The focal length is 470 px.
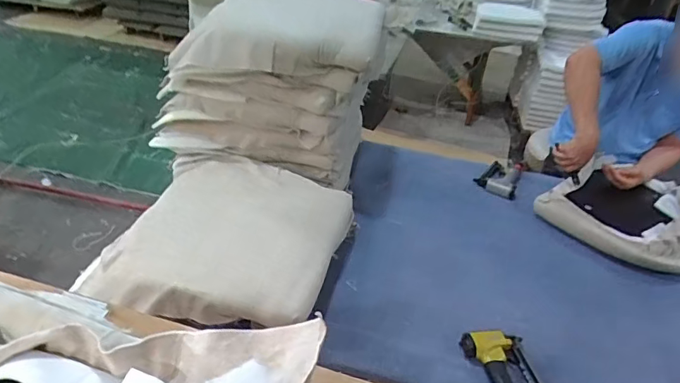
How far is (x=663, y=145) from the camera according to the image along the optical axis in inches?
66.33

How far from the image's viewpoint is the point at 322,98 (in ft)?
4.46

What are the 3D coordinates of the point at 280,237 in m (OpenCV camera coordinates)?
(-0.152, 0.118, 1.195)

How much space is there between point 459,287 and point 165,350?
0.87m

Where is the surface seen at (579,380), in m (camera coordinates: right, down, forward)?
(0.531, 0.419, 1.042)

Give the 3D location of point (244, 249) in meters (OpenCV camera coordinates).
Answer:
(-0.229, 0.138, 1.120)

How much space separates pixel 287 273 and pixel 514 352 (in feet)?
1.79

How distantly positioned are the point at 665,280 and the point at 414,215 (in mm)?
715

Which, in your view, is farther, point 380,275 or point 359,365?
point 380,275

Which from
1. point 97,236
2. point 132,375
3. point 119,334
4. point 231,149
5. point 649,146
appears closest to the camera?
point 132,375

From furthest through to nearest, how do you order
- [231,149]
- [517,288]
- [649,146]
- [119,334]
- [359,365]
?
[649,146]
[231,149]
[517,288]
[359,365]
[119,334]

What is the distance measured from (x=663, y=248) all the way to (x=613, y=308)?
0.27 metres

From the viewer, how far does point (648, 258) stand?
1327 mm

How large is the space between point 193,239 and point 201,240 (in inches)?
0.73

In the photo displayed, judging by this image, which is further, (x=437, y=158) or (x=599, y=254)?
(x=437, y=158)

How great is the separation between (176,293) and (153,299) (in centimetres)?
4.9

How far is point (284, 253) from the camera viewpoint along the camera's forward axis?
1.17 meters

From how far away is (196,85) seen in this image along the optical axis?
4.627 feet

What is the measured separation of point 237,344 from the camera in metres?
0.55

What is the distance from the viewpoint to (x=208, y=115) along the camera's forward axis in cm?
141.8

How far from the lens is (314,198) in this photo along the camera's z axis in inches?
51.95

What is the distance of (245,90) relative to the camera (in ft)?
4.58

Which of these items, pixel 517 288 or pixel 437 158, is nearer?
pixel 517 288
